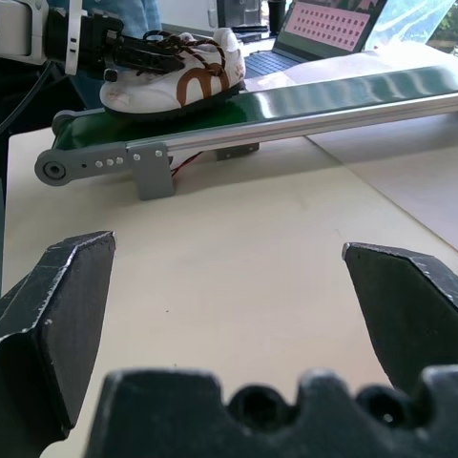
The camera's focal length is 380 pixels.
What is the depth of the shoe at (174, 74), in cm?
39.5
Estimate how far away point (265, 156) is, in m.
0.459
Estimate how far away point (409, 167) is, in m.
0.419
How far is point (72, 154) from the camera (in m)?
0.359
